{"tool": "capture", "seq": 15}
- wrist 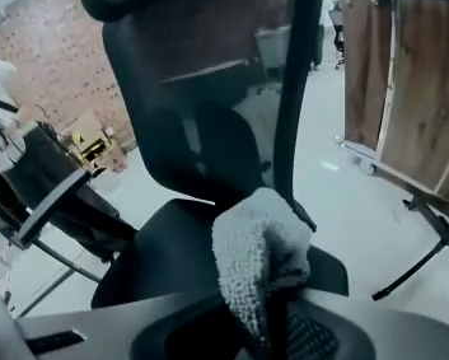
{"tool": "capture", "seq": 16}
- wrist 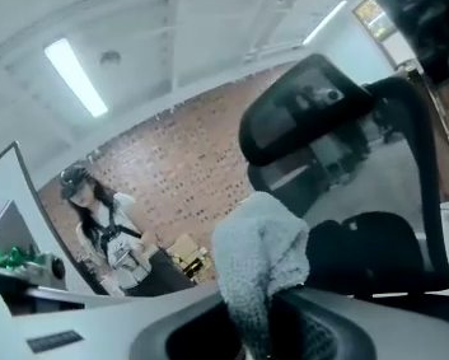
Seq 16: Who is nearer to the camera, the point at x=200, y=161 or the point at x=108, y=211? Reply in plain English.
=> Closer: the point at x=108, y=211
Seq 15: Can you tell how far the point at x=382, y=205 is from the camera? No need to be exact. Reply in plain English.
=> The point at x=382, y=205 sits about 33 in away.
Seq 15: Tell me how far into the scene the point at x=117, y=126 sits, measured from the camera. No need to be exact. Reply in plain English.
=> 101 in or so.
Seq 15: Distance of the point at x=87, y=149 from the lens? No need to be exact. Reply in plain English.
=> The point at x=87, y=149 sits about 82 in away.
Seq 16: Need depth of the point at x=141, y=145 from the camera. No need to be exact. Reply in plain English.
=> Roughly 128 in.
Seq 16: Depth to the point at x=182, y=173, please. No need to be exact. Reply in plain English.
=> Depth: 125 in.
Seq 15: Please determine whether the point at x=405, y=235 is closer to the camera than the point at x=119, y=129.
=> yep
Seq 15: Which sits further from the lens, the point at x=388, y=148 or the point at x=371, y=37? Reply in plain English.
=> That's the point at x=388, y=148.
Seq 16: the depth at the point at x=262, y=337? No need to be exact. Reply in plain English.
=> 3 in, roughly.
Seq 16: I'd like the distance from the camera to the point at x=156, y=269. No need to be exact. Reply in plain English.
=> I'd estimate 42 in.
